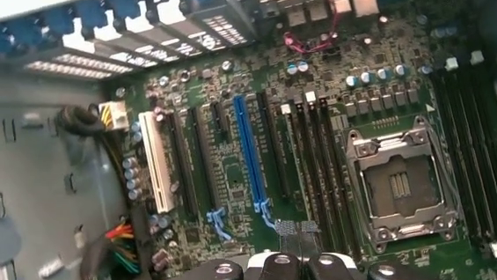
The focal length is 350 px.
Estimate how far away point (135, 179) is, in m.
0.305
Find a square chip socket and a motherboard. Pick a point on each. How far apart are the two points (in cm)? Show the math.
Square chip socket: pixel (398, 173), depth ≈ 28.5 cm
Motherboard: pixel (362, 144), depth ≈ 28.5 cm
Difference across the image ≈ 3.8 cm
Depth difference = 28.5 - 28.5 = 0.0 cm
Distance = sqrt(difference across the image^2 + depth difference^2) = sqrt(3.8^2 + 0.0^2) = 3.8 cm
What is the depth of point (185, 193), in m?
0.294
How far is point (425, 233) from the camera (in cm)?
27.8
